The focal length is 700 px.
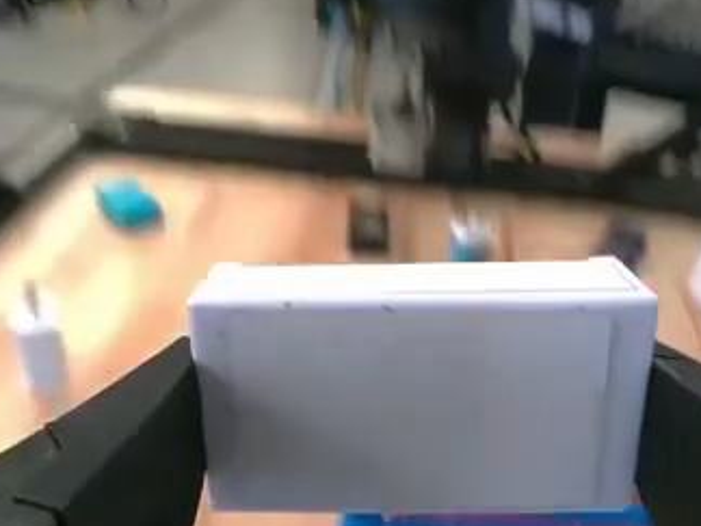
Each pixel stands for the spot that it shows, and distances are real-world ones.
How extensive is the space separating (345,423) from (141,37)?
12.627 feet

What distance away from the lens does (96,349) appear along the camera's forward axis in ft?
1.487

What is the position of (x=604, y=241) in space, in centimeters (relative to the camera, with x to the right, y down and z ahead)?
(21.4, -1.8, 58.8)

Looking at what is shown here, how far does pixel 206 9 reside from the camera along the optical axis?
4059 mm

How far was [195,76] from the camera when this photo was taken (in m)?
3.180

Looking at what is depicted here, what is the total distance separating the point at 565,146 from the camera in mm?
754

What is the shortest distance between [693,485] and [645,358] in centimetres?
1.7

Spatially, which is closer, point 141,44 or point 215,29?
point 141,44

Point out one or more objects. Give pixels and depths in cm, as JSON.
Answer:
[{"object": "white digital timer", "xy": [425, 384], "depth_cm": 9.3}]

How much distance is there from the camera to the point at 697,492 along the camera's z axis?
83 mm

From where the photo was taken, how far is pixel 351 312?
0.298ft

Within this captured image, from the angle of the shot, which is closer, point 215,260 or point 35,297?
point 35,297

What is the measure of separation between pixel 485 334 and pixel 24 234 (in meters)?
0.546

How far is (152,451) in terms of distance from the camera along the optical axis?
7.8 centimetres

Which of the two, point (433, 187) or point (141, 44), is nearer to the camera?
point (433, 187)

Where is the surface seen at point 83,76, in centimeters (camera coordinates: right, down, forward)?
(-119.9, -83.5, 311.0)

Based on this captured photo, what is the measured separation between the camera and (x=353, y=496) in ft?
0.330

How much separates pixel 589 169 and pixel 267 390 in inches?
25.10
